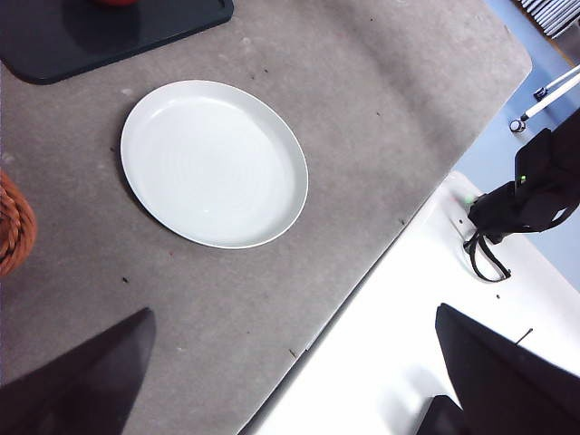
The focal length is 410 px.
Moving forward 26 inches along where it's aimed, does the hand stay short of the plate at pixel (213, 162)? Answer yes or no. Answer: No.
Give the lateral move that would center the gripper on the plate. Answer in inches. Answer: left: 3.4
